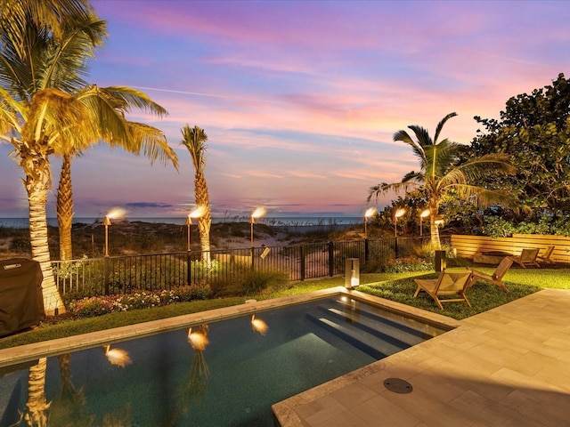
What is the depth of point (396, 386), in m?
3.37
